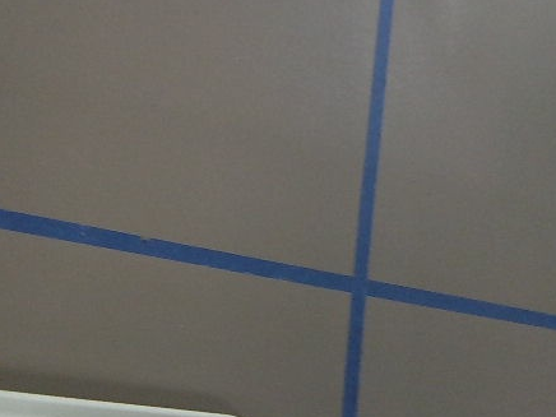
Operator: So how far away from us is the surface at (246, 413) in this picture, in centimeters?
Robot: Approx. 34.7 cm.
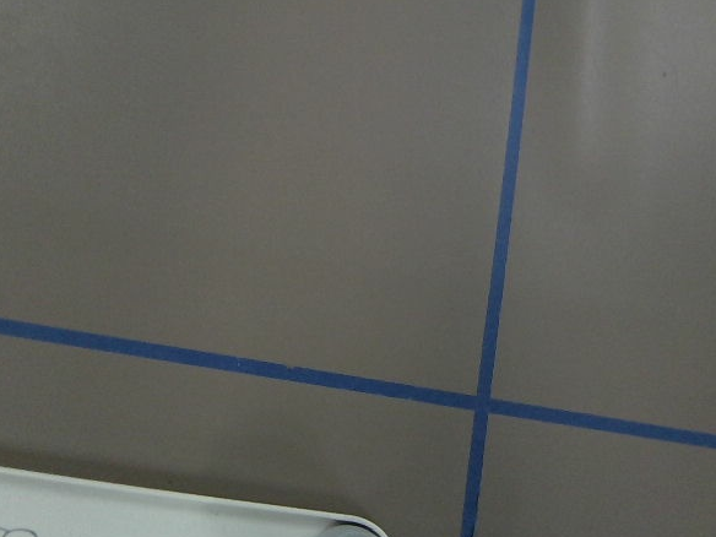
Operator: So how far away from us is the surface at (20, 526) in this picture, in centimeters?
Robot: Approx. 33.9 cm.
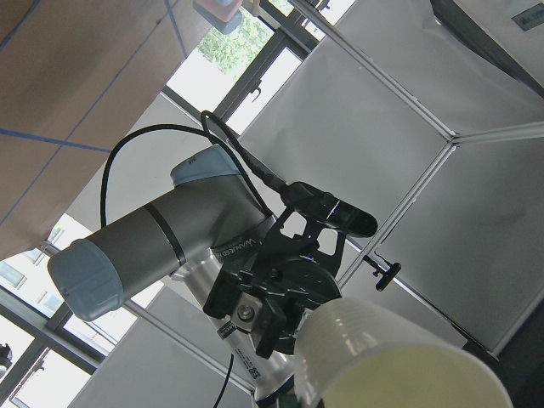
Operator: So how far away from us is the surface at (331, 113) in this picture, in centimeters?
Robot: Approx. 268.3 cm.
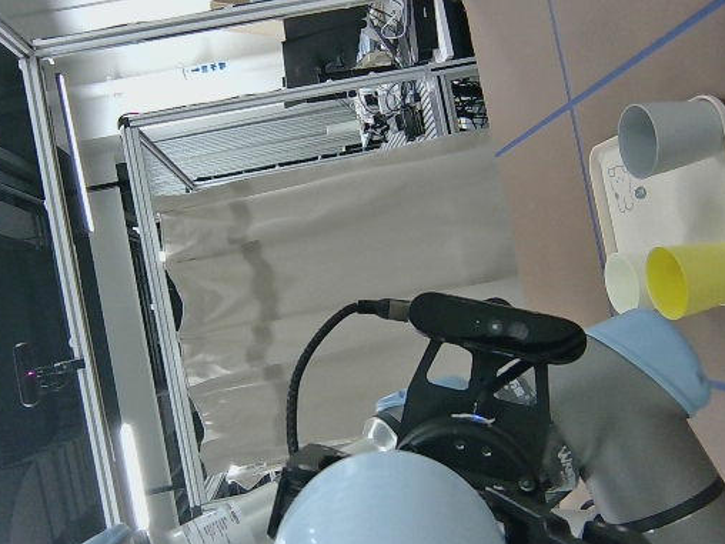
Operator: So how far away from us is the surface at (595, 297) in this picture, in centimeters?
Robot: Approx. 105.8 cm.
